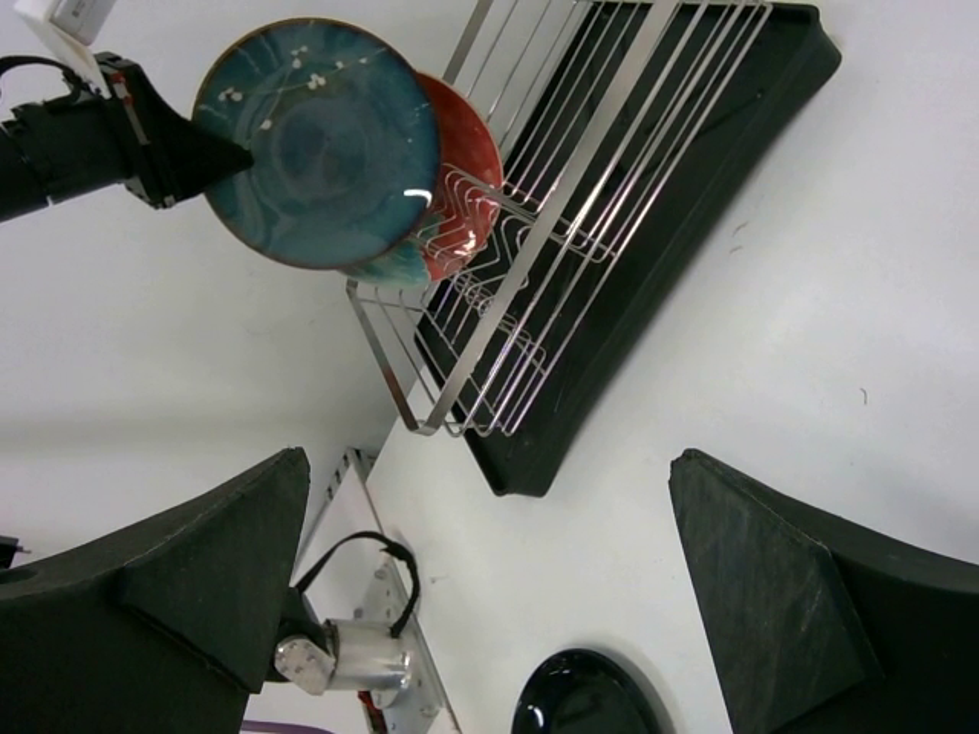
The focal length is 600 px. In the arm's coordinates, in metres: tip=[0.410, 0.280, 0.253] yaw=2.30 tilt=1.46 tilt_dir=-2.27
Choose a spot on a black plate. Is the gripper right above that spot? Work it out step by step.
Black plate: pixel (578, 695)
Spot straight below the gripper: (920, 584)
Error right in the picture ≈ -0.233 m
Error up in the picture ≈ -0.039 m
Picture right, in the arm's axes = (cos(yaw), sin(yaw)) = (cos(2.30), sin(2.30)) = (-0.666, 0.746)
Picture up, in the arm's axes = (-sin(yaw), cos(yaw)) = (-0.746, -0.666)
Move = error right * picture right + error up * picture up = -0.233 * (-0.666, 0.746) + (-0.039) * (-0.746, -0.666) = (0.184, -0.148) m
Goal = tip + move = (0.410, 0.280) + (0.184, -0.148) = (0.594, 0.132) m
Length of the move = sqrt(0.184^2 + (-0.148)^2) = 0.236 m
Lined up (within 0.02 m)? 0.236 >= 0.02, so no
